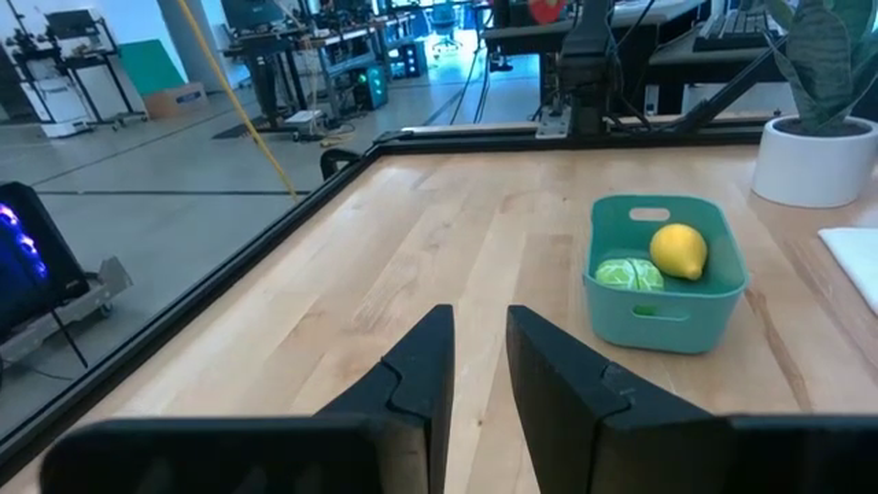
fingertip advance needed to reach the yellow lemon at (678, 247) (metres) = 0.25
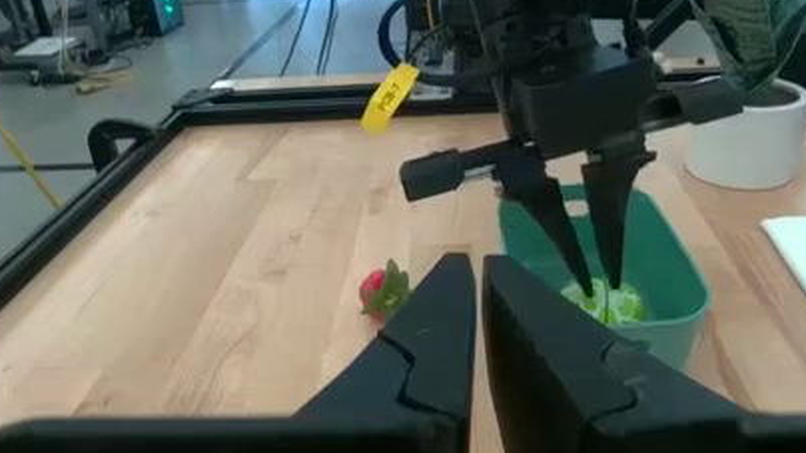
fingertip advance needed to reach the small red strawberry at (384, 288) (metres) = 0.28
